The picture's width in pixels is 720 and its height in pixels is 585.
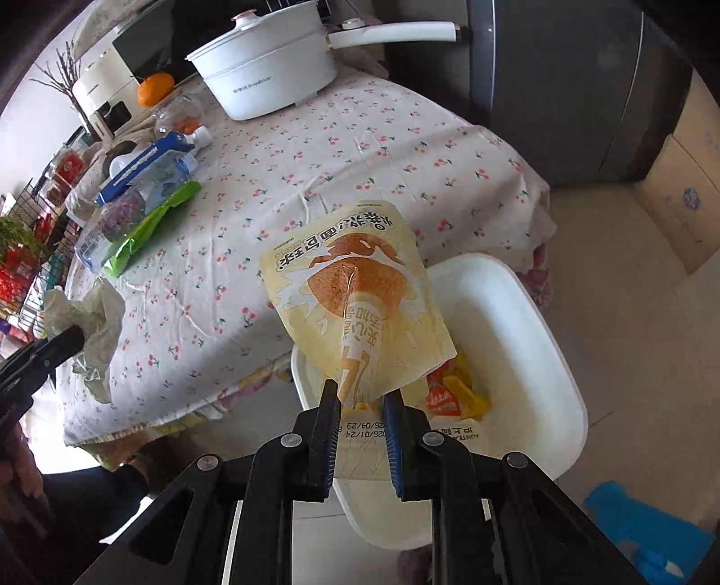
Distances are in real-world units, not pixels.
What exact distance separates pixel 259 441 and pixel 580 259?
0.788 m

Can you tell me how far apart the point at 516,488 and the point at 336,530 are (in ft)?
1.606

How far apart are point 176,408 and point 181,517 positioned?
0.265m

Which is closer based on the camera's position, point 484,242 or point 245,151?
point 484,242

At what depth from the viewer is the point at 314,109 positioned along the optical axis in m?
0.326

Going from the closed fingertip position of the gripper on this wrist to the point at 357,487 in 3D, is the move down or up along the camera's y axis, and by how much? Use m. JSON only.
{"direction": "down", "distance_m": 0.111}

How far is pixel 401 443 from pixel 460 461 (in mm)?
23

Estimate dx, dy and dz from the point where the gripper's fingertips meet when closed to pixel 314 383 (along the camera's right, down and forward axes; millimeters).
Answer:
(-44, 24, 114)

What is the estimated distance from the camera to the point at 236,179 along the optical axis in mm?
296

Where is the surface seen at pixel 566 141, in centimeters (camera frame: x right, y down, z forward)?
(43.0, -36.7, 37.4)

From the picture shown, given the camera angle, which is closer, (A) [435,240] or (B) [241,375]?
(A) [435,240]

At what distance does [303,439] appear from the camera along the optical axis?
81mm

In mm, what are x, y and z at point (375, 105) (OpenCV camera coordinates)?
(19, -287, 296)

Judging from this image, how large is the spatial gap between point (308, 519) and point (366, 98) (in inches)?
27.92

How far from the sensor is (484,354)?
1.160 ft

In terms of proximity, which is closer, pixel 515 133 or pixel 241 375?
pixel 241 375

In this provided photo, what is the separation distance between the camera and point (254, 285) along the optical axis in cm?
22.0

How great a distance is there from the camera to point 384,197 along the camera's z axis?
224 mm

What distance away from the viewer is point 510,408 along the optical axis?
1.037ft

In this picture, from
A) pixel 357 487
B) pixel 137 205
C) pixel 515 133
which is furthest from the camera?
pixel 515 133

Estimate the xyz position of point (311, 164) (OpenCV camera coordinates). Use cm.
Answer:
(-5.5, -16.6, 26.8)

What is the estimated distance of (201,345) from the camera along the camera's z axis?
21.4 cm

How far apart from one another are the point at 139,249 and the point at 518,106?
0.637 metres

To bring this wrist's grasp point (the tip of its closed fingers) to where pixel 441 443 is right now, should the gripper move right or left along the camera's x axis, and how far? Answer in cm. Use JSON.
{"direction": "right", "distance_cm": 2.4}

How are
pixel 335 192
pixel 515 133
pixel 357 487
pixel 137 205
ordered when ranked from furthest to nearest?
1. pixel 515 133
2. pixel 137 205
3. pixel 335 192
4. pixel 357 487

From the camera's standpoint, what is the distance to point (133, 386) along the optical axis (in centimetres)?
21.8

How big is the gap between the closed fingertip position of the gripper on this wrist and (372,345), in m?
0.032
